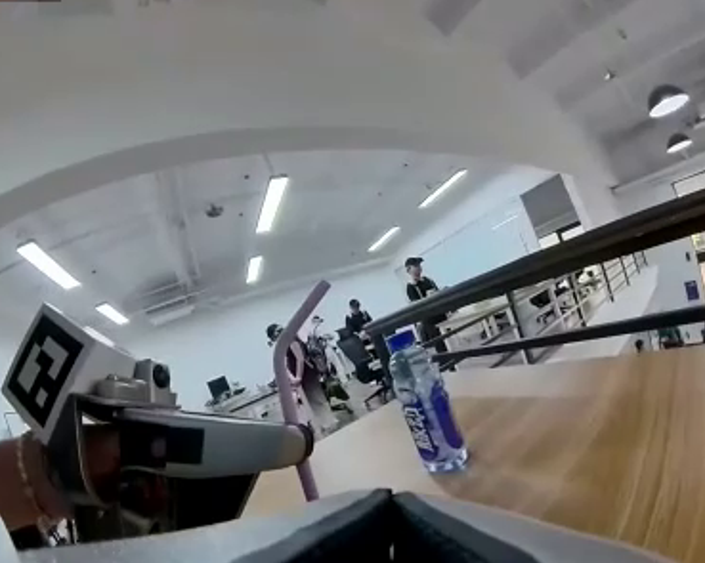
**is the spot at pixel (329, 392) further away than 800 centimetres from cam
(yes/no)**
No

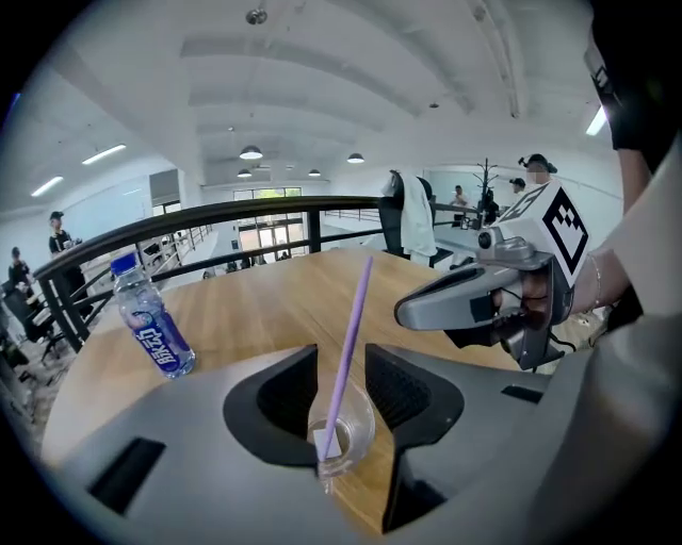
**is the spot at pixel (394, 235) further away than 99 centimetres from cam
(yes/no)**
No

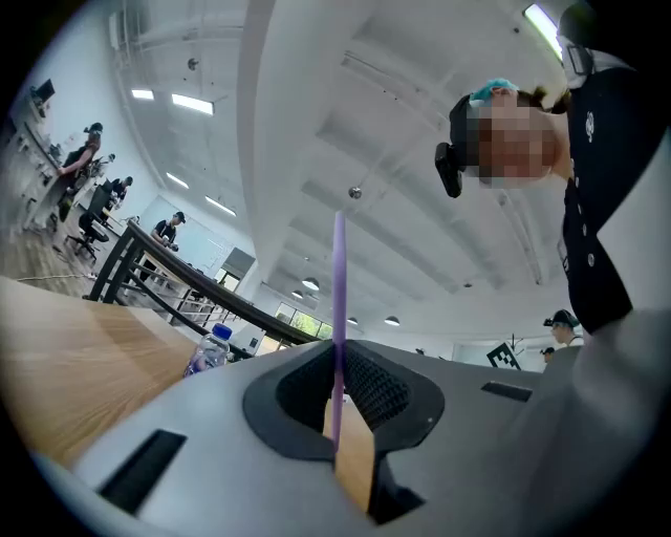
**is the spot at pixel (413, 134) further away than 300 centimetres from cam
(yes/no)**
No

